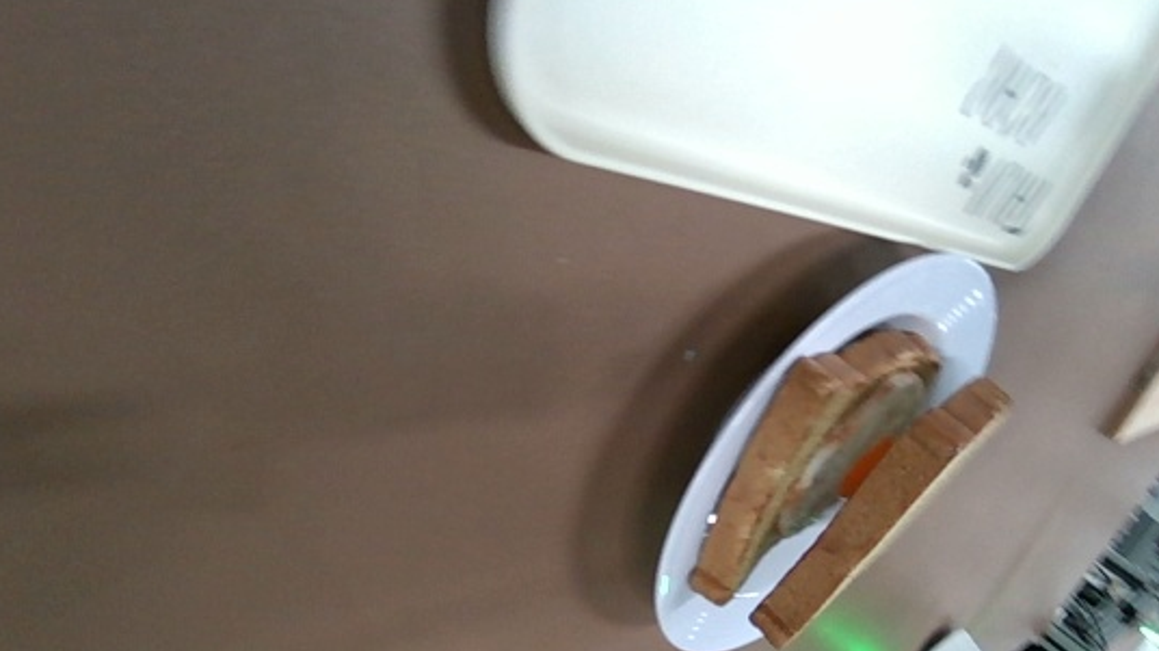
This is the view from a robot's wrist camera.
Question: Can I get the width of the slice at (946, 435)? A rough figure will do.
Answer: 21mm.

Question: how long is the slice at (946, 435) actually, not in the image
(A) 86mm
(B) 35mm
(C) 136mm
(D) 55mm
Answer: C

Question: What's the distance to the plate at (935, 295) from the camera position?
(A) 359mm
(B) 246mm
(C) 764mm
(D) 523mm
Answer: A

